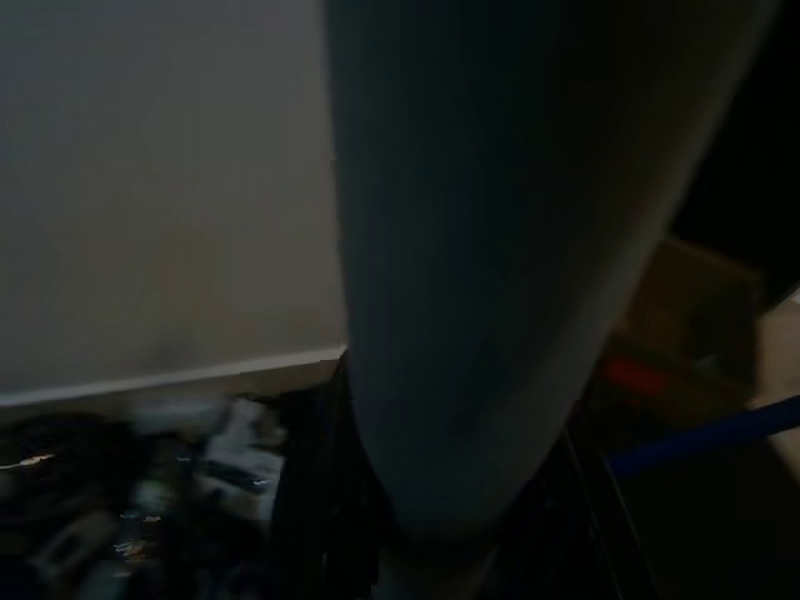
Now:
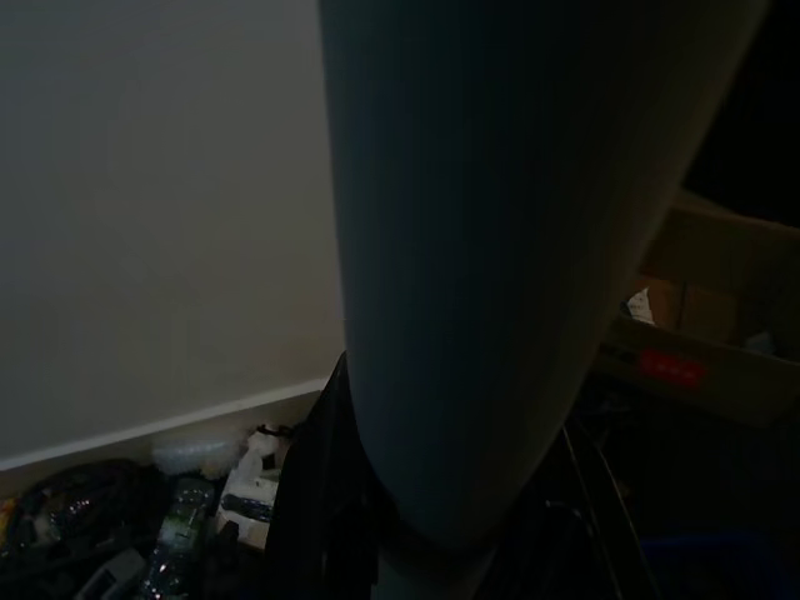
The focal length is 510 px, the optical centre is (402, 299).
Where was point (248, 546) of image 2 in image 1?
[231, 514]
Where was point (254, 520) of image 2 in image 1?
[240, 488]
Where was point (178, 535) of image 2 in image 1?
[156, 498]
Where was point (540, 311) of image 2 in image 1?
on the gripper
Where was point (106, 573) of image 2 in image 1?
[71, 535]
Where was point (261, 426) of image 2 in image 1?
[247, 394]
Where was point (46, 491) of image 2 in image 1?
[3, 442]
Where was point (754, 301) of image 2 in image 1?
[700, 325]
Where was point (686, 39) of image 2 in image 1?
on the gripper
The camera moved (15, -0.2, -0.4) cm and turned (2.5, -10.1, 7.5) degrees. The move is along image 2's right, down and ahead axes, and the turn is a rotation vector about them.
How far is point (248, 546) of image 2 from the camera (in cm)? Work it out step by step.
In image 1: (231, 514)
Lens distortion: small
Without the rotation = (231, 514) rotated by (-2.5, 10.1, -7.5) degrees = (354, 547)
Parallax in x = 354 - 248 = 106 px
Pixels from centre = 354 - 402 = -48 px
Depth = (focal length * move right - pixels from centre * move ahead) / parallax = (510 * 15 - (-48) * (-0.4)) / 106 = (7650 - 19.2) / 106 = 7630.8 / 106 = 72.0 cm
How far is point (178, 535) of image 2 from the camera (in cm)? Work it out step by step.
In image 1: (156, 498)
Lens distortion: small
Without the rotation = (156, 498) rotated by (-2.5, 10.1, -7.5) degrees = (283, 535)
Parallax in x = 283 - 178 = 105 px
Pixels from centre = 283 - 402 = -119 px
Depth = (focal length * move right - pixels from centre * move ahead) / parallax = (510 * 15 - (-119) * (-0.4)) / 105 = (7650 - 47.6) / 105 = 7602.4 / 105 = 72.4 cm
